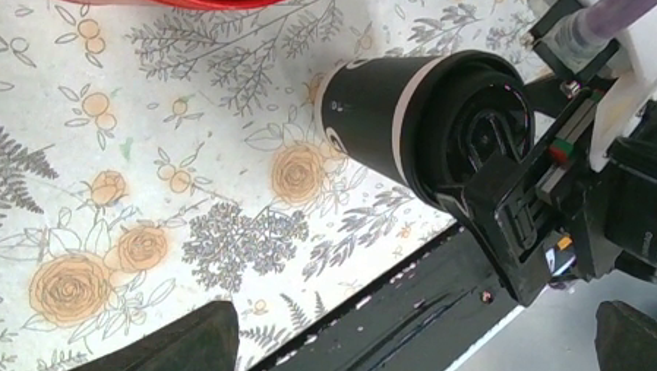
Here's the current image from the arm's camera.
**Question:** please estimate depth for point <119, 25>
Options: 34 centimetres | 19 centimetres
**Answer:** 34 centimetres

**Question:** Distance of point <230, 178> from the lens?
Options: 101 centimetres | 162 centimetres | 63 centimetres | 39 centimetres
**Answer:** 39 centimetres

**Question:** Find the depth of point <603, 86>.
Options: 78 centimetres | 22 centimetres | 41 centimetres
**Answer:** 22 centimetres

**Question:** Work out whether point <618, 234> or point <179, 262> is the more distant one.
Options: point <179, 262> | point <618, 234>
**Answer:** point <179, 262>

**Question:** between point <590, 273> and point <256, 345> which is further from camera
Options: point <590, 273> | point <256, 345>
**Answer:** point <256, 345>

**Question:** How far is point <119, 25> to point <179, 262>?
Options: 13 centimetres | 26 centimetres
**Answer:** 13 centimetres

